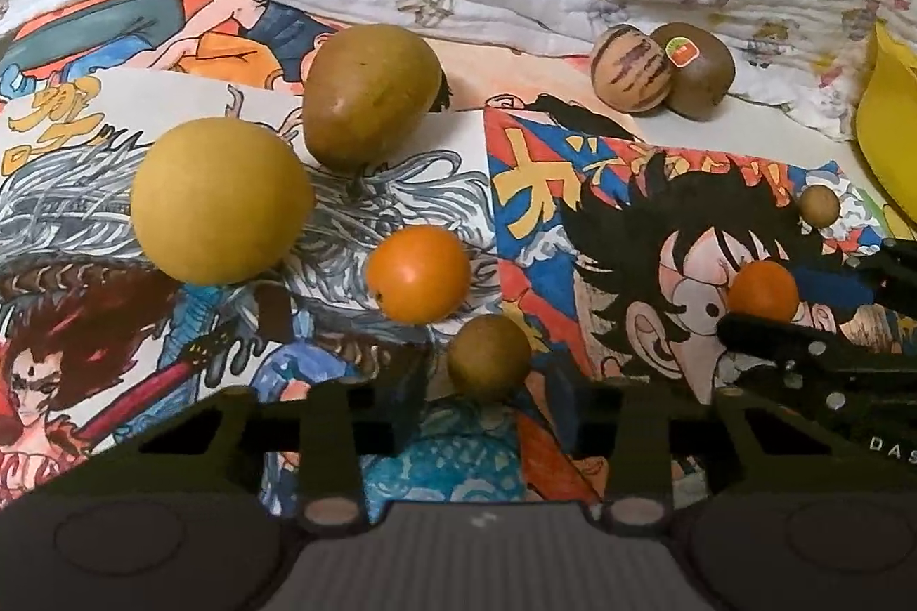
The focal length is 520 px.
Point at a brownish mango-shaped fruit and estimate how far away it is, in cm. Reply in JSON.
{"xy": [370, 95], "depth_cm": 19.4}
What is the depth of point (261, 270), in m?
0.163
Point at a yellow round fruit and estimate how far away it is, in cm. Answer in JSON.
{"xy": [221, 201], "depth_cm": 14.2}
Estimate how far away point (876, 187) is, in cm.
34.8
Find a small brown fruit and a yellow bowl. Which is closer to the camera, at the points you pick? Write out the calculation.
Small brown fruit: at (488, 359), depth: about 15.7 cm
Yellow bowl: at (915, 161), depth: about 29.1 cm
Comparison: 15.7 < 29.1
Closer to the camera: small brown fruit
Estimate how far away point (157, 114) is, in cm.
20.1
